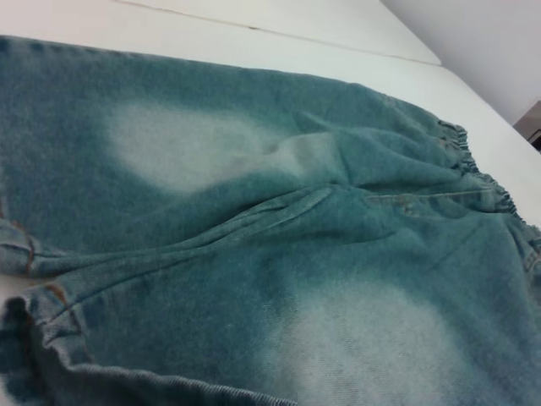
Tell me the distance from the viewpoint to the surface at (484, 42). A rough figure will do.
Answer:
87 cm.
am i right that the surface at (311, 124) is further from camera than the surface at (16, 206)
Yes or no?
Answer:
Yes.
Distance of the surface at (113, 189) relative to the surface at (197, 355)? A rough figure will do.
Answer:
10 cm.
Would you say the surface at (113, 189) is behind the surface at (197, 355), depth-wise, from the camera's view? Yes or no?
Answer:
Yes.
What's the distance from my viewpoint to the surface at (333, 136)? A rough figure will do.
Answer:
39 cm.
How far is the surface at (119, 43) from where the picture was taken? A rough figure will do.
Answer:
39 cm.
